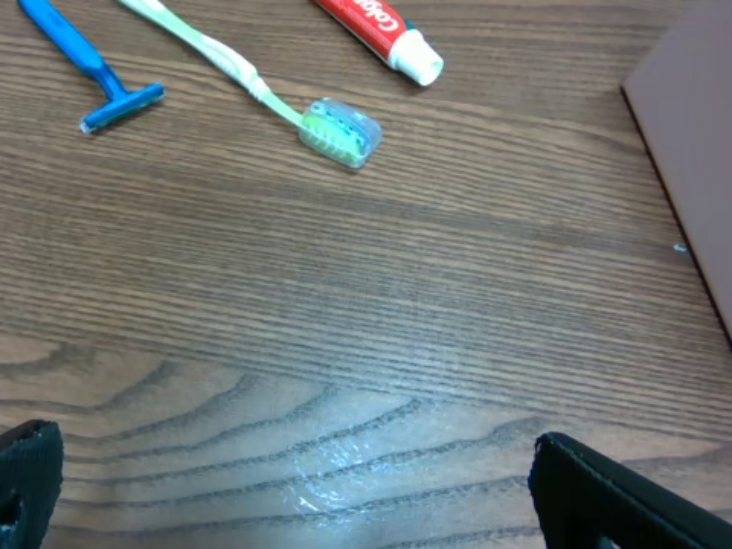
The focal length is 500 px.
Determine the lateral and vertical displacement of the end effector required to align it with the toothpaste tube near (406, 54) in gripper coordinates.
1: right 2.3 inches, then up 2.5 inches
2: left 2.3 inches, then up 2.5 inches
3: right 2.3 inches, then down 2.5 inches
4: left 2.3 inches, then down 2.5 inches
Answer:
1
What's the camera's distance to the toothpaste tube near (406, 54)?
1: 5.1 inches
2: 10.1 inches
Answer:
2
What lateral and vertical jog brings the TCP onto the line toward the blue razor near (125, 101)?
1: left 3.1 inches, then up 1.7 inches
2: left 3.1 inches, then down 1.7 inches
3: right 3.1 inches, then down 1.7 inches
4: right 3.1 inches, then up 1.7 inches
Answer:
1
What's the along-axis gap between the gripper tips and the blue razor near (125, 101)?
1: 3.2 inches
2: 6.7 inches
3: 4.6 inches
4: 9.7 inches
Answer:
2
